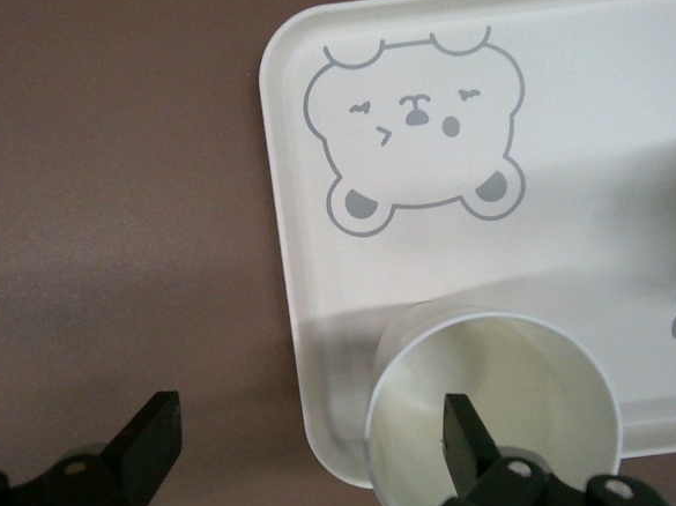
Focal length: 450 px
To avoid the tray seen at (x=487, y=144), the gripper should sidestep left.
In camera directions, the tray seen at (x=487, y=144) must be moved to the cup seen at (x=540, y=393) by 1.3 centimetres to the right, 10.9 centimetres down and 2.7 centimetres back.
